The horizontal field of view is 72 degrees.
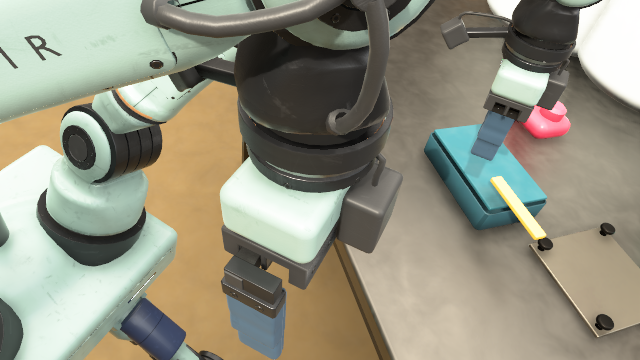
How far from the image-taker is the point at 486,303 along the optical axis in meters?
0.712

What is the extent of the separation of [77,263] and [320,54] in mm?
646

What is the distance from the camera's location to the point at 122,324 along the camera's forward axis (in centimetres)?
82.2

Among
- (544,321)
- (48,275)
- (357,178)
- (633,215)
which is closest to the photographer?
(357,178)

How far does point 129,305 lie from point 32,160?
0.297 metres

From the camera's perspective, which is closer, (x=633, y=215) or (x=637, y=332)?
(x=637, y=332)

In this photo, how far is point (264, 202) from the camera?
0.191 meters

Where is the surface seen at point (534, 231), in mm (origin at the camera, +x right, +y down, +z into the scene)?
(339, 81, 697)

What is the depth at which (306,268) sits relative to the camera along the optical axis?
0.205 metres

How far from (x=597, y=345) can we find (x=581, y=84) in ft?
2.643

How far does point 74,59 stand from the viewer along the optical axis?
0.131 meters

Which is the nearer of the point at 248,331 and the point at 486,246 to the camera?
the point at 248,331

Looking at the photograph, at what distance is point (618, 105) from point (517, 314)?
31.21 inches

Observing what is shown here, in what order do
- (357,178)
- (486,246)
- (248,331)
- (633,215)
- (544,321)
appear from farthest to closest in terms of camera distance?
1. (633,215)
2. (486,246)
3. (544,321)
4. (248,331)
5. (357,178)

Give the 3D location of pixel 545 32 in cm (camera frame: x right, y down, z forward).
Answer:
(22.0, -14.4, 43.0)

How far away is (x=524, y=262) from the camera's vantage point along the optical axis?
0.779 meters

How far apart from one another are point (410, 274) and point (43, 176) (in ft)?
2.073

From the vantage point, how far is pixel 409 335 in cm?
65.6

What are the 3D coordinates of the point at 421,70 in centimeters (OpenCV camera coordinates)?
(26.6, -28.7, 115.6)

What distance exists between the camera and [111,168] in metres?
0.588

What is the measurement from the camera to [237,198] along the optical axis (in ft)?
0.636

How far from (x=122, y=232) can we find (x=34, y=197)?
16.1 centimetres

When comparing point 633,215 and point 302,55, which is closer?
point 302,55
